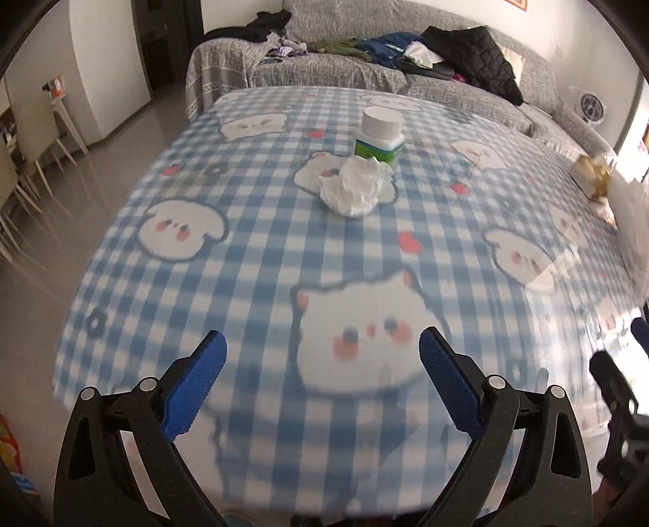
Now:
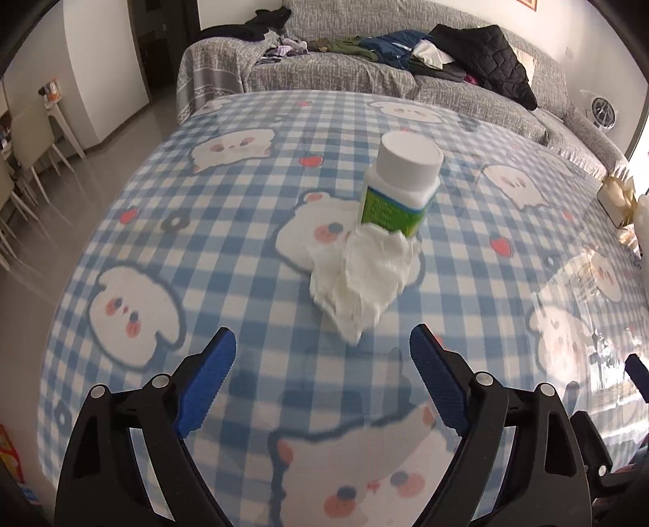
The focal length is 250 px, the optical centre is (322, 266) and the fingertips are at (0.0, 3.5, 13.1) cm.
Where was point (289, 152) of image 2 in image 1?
[299, 128]
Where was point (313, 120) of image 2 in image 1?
[316, 108]
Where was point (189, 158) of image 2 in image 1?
[219, 132]
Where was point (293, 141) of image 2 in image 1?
[302, 121]
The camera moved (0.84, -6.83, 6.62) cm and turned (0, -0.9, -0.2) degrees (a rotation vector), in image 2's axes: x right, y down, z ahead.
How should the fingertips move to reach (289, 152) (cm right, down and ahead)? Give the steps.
Same point in image 1: (299, 128)
Lens distortion: too large to triangulate
Depth ≈ 22.9 cm
Right of the camera ≈ -3.3 cm
Down from the camera ≈ -11.3 cm
Offset = (right, down, depth) - fingertips = (-3.3, -11.3, 22.9) - (0.0, 3.5, 13.1) = (-3.3, -14.8, 9.8) cm
Between the fingers? no
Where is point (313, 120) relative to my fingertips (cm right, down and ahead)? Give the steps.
Same point in image 1: (316, 108)
Lens distortion: too large to triangulate
Depth ≈ 27.3 cm
Right of the camera ≈ -1.1 cm
Down from the camera ≈ -18.1 cm
Offset = (right, down, depth) - fingertips = (-1.1, -18.1, 27.3) - (0.0, 3.5, 13.1) = (-1.1, -21.6, 14.2) cm
Between the fingers? no
